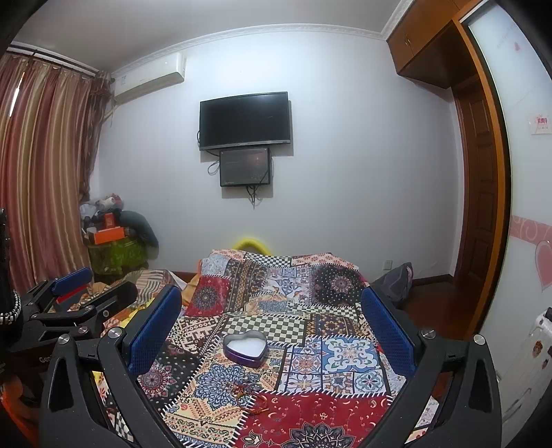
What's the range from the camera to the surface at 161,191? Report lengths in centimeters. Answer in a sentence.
The depth of the surface at 161,191 is 172.0 cm.
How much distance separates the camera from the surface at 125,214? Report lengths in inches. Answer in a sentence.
The estimated depth of the surface at 125,214 from the camera is 60.0 in.
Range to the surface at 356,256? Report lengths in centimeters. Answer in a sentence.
Along the camera's viewing axis, the surface at 356,256 is 167.9 cm out.
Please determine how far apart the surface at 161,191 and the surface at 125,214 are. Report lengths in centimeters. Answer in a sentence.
The straight-line distance between the surface at 161,191 and the surface at 125,214 is 39.2 cm.
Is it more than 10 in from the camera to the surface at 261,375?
yes
